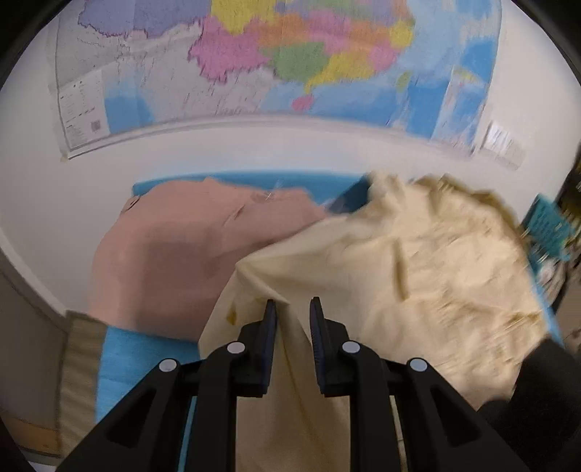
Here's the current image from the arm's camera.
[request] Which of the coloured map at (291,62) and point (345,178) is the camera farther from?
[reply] It's point (345,178).
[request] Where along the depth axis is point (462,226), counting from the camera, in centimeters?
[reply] About 32.5 centimeters from the camera.
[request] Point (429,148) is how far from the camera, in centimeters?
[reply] 35.4 centimeters.
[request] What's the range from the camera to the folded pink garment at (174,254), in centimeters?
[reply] 25.5 centimeters or so.
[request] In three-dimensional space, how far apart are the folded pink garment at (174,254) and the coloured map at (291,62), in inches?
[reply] About 12.2 inches, straight-line.
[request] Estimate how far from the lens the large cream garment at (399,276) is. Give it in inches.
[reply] The large cream garment at (399,276) sits about 10.2 inches away.
